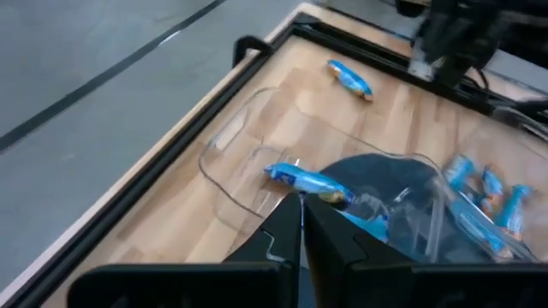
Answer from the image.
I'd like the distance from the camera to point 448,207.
About 0.42 metres.
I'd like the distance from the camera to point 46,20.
About 1.84 metres.
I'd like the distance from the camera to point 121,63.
About 1.71 metres.
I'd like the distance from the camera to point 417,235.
About 0.39 metres.
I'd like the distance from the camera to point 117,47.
About 1.79 metres.
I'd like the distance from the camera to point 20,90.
About 1.46 metres.
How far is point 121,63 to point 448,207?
About 1.90 metres.
